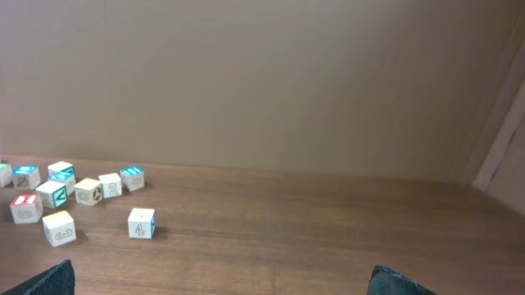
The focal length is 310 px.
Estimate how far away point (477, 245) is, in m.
0.448
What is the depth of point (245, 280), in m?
0.354
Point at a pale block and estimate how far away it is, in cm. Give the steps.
Location: (58, 222)
Edges: (55, 213), (64, 244)
Size in the image = sqrt((64 - 55)^2 + (244 - 213)^2) = 32 px
Actual size ≈ 4.1 cm
Depth = focal length * actual size / size in the image = 310 * 4.1 / 32 = 39.7 cm
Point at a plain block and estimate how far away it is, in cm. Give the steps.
Location: (27, 206)
Edges: (25, 196), (28, 223)
Size in the image = sqrt((28 - 25)^2 + (223 - 196)^2) = 27 px
Actual size ≈ 3.8 cm
Depth = focal length * actual size / size in the image = 310 * 3.8 / 27 = 43.6 cm
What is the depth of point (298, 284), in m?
0.354
